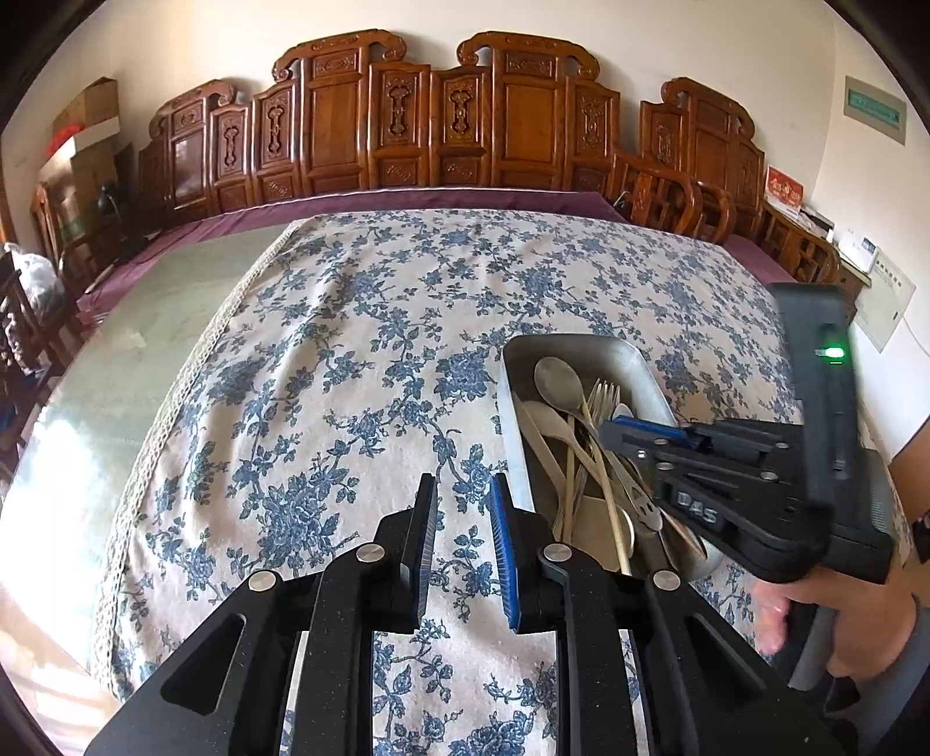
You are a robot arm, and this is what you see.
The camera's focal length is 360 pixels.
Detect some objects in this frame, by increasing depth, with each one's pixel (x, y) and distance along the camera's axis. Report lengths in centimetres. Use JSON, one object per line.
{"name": "metal spoon", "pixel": [560, 386], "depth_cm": 28.5}
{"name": "metal spoon", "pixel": [556, 381], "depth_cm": 28.5}
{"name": "metal tray", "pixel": [615, 360], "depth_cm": 29.7}
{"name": "blue floral tablecloth", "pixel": [355, 360], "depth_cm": 33.7}
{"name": "wooden armchair", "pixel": [717, 221], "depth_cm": 78.0}
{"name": "wooden armchair", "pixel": [647, 193], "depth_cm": 86.1}

